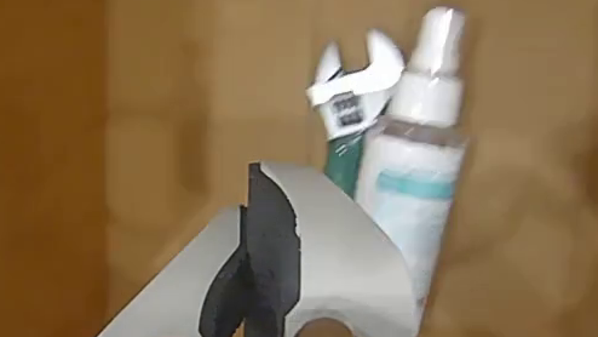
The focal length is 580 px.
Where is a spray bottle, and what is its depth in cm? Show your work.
Position in the image: (413, 158)
Endpoints: (367, 141), (460, 163)
Apparent span = √((460 - 367)² + (163 - 141)²) = 96 px
Physical span ≈ 3.7 cm
Distance from the camera = focal length · physical span / apparent span = 580 · 3.7 / 96 = 22.4 cm
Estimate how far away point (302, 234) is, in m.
0.103
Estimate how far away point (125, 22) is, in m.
0.302
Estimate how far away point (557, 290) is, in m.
0.240
